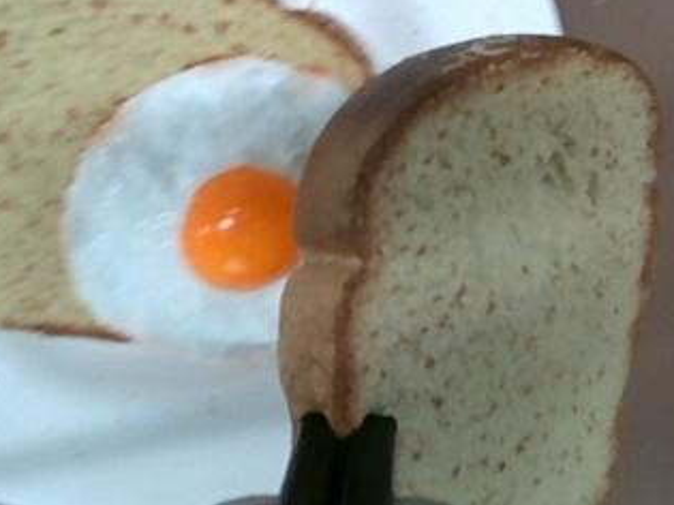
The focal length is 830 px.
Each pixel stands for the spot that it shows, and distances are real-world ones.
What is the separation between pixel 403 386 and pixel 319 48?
0.112 meters

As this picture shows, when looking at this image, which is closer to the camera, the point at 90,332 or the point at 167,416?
the point at 90,332

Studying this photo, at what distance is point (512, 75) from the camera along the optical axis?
0.142 meters

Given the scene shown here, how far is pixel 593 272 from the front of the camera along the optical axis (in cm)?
16.1

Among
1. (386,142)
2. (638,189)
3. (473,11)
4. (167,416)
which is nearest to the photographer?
(386,142)

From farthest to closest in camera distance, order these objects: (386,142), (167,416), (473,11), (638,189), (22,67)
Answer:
(167,416) > (473,11) > (22,67) > (638,189) > (386,142)

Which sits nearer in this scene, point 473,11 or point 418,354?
point 418,354

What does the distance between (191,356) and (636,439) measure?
175 mm

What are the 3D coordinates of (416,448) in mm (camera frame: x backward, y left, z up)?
(-158, -15, -36)

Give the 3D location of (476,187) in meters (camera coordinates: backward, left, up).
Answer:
(-0.145, -0.025, 0.012)

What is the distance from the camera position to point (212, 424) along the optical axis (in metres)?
0.273

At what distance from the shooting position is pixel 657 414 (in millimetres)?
317

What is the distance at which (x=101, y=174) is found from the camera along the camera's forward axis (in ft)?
0.728

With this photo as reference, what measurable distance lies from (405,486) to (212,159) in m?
0.105

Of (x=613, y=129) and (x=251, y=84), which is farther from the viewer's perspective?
(x=251, y=84)

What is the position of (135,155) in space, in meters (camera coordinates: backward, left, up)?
(-0.222, 0.053, 0.026)

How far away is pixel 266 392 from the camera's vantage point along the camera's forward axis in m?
0.275

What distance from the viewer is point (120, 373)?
0.864ft

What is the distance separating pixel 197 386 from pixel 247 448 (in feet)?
0.086

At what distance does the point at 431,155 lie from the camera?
139mm

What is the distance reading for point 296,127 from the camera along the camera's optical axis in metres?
0.227

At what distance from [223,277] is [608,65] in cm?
12.3

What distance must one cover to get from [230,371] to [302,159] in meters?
0.079
